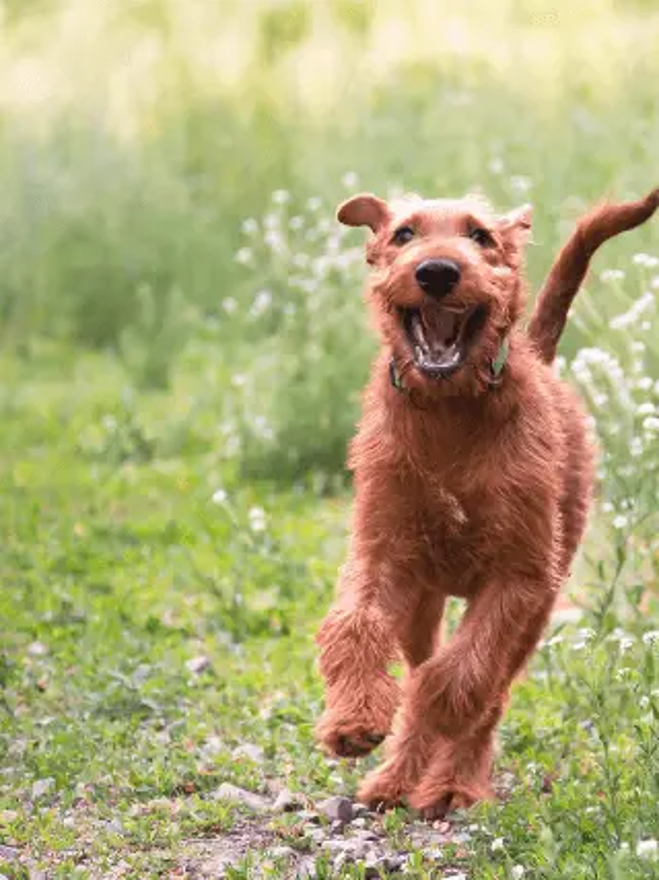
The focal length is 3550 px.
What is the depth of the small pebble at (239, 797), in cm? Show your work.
Opposite edges: (216, 789), (271, 806)
True size ≈ 14.0 cm
Size in the image = √((271 − 216)² + (806 − 789)²) = 58 px
Distance = focal length × true size / size in the image = 3550 × 14.0 / 58 = 856.9 cm
